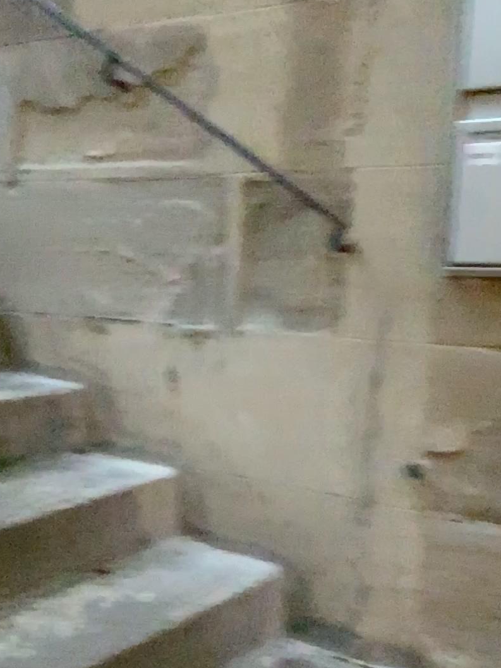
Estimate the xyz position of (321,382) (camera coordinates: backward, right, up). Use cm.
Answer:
(-205, 14, -10)

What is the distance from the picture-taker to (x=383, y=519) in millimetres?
1986

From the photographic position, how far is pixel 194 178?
2233 millimetres

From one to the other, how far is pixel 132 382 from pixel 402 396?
0.70 m

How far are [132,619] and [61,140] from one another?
1202 millimetres

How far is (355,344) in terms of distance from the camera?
2008 millimetres

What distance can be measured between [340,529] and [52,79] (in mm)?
1283

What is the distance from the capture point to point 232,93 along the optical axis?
217cm

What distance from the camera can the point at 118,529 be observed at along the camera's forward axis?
206 cm

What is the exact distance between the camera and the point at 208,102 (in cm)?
221

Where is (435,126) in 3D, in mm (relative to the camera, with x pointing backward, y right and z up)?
(-1903, 338, 377)

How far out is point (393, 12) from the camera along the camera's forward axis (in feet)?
6.39

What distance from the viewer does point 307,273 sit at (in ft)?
6.82

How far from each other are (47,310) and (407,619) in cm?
115

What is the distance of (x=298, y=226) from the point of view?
208cm

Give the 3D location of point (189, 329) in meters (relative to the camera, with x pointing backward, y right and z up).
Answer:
(-2.26, -0.14, 0.01)
